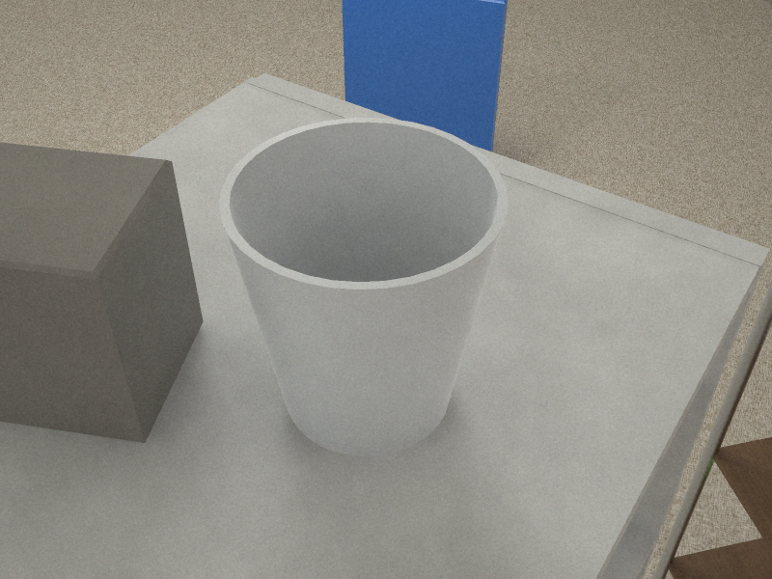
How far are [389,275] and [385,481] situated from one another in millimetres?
76

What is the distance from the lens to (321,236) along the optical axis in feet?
1.01

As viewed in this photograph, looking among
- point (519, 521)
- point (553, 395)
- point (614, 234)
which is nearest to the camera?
point (519, 521)

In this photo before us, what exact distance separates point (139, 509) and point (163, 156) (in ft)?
0.67

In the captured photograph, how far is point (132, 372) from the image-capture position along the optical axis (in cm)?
28.2

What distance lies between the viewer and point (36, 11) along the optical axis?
11.340 ft

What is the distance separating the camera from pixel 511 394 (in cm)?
31.8

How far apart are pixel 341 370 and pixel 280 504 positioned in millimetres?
56

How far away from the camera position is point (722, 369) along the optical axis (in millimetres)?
419

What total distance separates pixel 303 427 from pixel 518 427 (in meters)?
0.07

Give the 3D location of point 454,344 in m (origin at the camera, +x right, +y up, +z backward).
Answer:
(0.021, -0.017, -0.268)

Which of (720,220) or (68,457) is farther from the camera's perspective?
(720,220)

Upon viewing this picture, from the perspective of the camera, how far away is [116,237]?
261 millimetres

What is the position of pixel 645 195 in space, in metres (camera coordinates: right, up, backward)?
(0.758, 0.275, -2.551)

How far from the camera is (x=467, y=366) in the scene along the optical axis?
1.077ft

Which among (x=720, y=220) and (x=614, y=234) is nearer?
(x=614, y=234)

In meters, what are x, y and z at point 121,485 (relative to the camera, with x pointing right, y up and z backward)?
(-0.088, -0.065, -0.288)

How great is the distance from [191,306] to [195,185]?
0.10 metres

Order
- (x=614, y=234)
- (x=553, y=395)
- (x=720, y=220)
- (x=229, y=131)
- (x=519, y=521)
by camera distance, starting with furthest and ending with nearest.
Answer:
(x=720, y=220) > (x=229, y=131) > (x=614, y=234) > (x=553, y=395) > (x=519, y=521)

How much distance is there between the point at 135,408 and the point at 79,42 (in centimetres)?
329.5

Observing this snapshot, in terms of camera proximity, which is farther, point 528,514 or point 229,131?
point 229,131

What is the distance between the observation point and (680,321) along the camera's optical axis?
346 mm

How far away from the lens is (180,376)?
324mm
